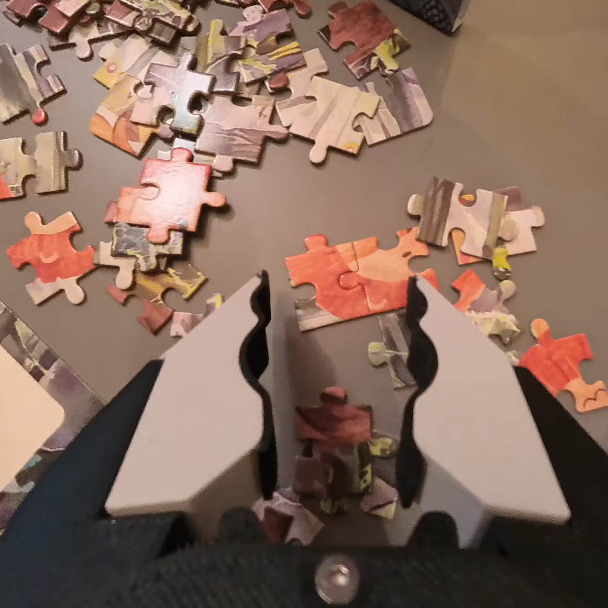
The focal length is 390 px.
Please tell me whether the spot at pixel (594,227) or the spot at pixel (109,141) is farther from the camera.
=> the spot at pixel (109,141)
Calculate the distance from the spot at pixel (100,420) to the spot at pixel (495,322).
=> 5.7 inches
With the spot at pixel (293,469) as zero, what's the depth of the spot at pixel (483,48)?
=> 1.0 inches
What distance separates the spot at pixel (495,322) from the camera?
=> 6.1 inches
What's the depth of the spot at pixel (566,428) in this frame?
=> 2.8 inches
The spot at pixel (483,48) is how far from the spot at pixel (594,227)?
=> 4.0 inches
